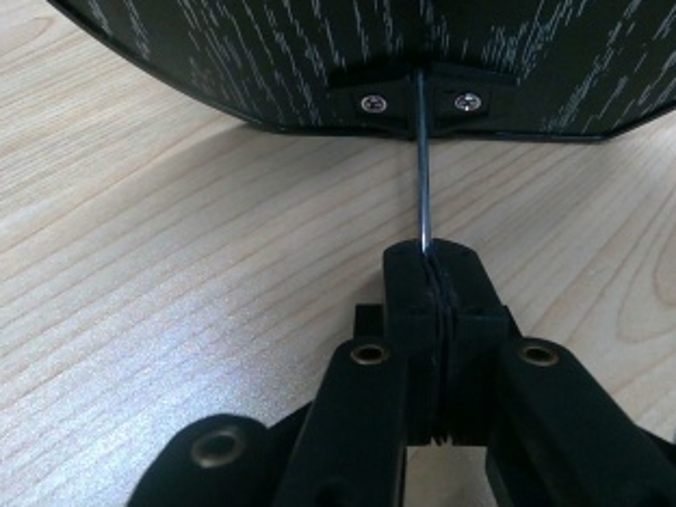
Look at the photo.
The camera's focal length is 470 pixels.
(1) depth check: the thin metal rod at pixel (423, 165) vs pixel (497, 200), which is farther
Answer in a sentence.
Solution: In this photo, of the thin metal rod at pixel (423, 165) and pixel (497, 200), the more distant one is pixel (497, 200).
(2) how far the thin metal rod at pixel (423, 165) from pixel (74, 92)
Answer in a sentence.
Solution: Pixel (74, 92) lies at a distance from the thin metal rod at pixel (423, 165) of about 12.9 centimetres.
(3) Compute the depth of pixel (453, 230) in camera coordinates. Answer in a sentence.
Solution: The estimated depth of pixel (453, 230) from the camera is 12.2 centimetres.
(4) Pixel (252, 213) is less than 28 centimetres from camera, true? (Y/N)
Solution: Y
